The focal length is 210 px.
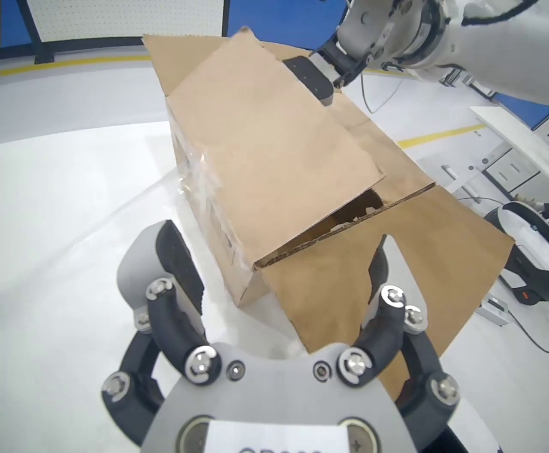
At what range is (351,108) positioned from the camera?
1.142 feet

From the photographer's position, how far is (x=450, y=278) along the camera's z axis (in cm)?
17.7

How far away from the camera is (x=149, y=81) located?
1511mm

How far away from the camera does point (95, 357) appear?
0.22 m

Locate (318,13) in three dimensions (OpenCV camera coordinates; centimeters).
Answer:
(43.8, -236.8, 211.8)

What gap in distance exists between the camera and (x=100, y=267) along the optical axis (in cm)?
26.9

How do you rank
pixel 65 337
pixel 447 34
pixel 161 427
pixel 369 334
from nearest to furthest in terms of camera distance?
1. pixel 161 427
2. pixel 369 334
3. pixel 447 34
4. pixel 65 337

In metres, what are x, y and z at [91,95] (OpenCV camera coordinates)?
(-1.281, -0.895, 1.292)

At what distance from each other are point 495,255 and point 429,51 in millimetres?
227

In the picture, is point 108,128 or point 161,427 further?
point 108,128

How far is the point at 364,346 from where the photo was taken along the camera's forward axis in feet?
0.21

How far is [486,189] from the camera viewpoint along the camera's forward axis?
2022 millimetres

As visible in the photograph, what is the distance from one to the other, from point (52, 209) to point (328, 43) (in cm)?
43.2

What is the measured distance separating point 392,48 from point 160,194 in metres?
0.37

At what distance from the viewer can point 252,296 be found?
0.870 ft

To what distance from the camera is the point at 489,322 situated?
108.2 cm

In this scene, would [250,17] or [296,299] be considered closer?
[296,299]

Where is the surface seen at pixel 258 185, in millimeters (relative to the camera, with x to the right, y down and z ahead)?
(-17, -36, 180)

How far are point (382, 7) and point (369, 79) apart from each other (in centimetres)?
346.2

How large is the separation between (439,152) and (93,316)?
2946 mm

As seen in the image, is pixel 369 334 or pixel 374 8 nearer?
pixel 369 334

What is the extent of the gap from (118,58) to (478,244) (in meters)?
2.47

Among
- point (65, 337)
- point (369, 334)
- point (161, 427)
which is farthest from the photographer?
point (65, 337)
